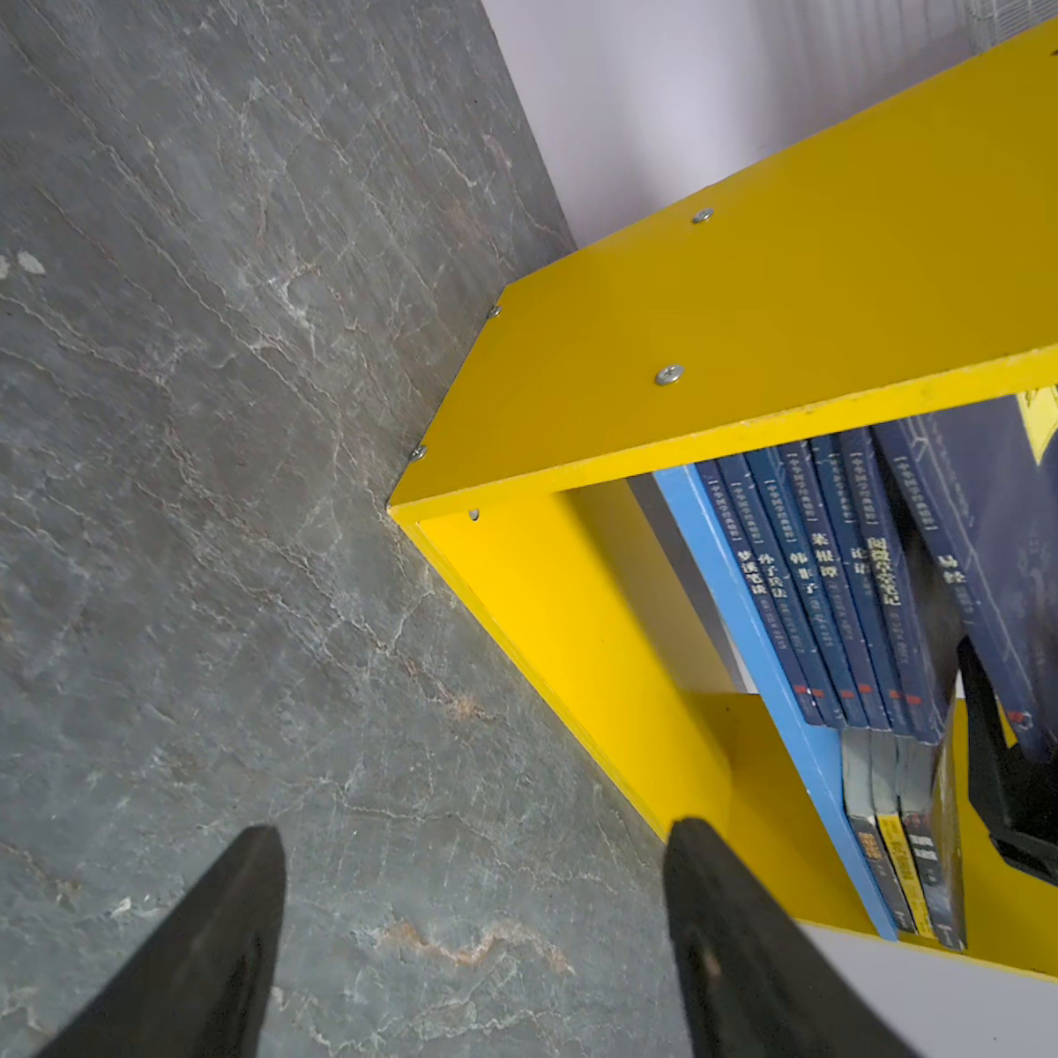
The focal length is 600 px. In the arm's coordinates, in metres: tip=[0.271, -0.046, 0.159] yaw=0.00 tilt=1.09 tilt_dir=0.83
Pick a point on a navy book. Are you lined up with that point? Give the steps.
Navy book: pixel (1002, 472)
Going straight down, the gripper lands at: (74, 780)
Error right in the image ≈ 0.200 m
Error up in the image ≈ 0.094 m
Image right, in the arm's axes = (cos(yaw), sin(yaw)) = (cos(0.00), sin(0.00)) = (1.000, 0.000)
Image up, in the arm's axes = (-sin(yaw), cos(yaw)) = (0.000, 1.000)
Move = error right × image right + error up × image up = 0.200 × (1.000, 0.000) + 0.094 × (0.000, 1.000) = (0.200, 0.094) m
New position = tip + move = (0.271, -0.046) + (0.200, 0.094) = (0.471, 0.048) m
Length of the move = √(0.200² + 0.094²) = 0.221 m
Lined up (within 0.02 m)? 0.221 ≥ 0.02, so no
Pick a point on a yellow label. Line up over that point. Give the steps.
Yellow label: pixel (1044, 413)
Going straight down, the gripper lands at: (74, 780)
Error right in the image ≈ 0.236 m
Error up in the image ≈ 0.123 m
Image right, in the arm's axes = (cos(yaw), sin(yaw)) = (cos(0.00), sin(0.00)) = (1.000, 0.000)
Image up, in the arm's axes = (-sin(yaw), cos(yaw)) = (0.000, 1.000)
Move = error right × image right + error up × image up = 0.236 × (1.000, 0.000) + 0.123 × (0.000, 1.000) = (0.236, 0.123) m
New position = tip + move = (0.271, -0.046) + (0.236, 0.123) = (0.507, 0.077) m
Length of the move = √(0.236² + 0.123²) = 0.266 m
Lined up before moving (within 0.02 m)? 0.266 ≥ 0.02, so no
